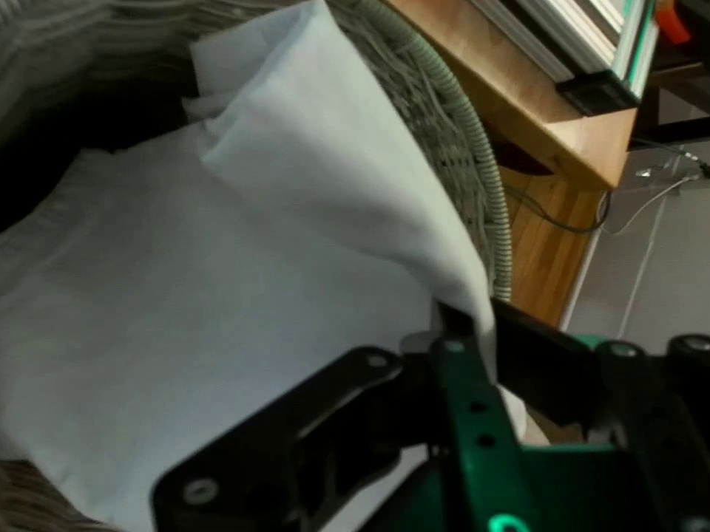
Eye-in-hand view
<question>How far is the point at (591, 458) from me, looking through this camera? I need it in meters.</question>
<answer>It's 0.090 meters away.</answer>
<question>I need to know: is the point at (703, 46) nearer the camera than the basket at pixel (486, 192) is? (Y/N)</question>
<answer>N.</answer>
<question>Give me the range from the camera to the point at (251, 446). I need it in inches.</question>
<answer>3.7 inches, roughly.</answer>
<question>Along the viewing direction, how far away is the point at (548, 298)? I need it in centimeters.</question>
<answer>The depth is 146.9 centimeters.</answer>
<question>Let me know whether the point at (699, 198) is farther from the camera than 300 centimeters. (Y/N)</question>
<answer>N.</answer>
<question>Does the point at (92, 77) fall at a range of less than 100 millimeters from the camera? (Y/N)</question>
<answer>N.</answer>
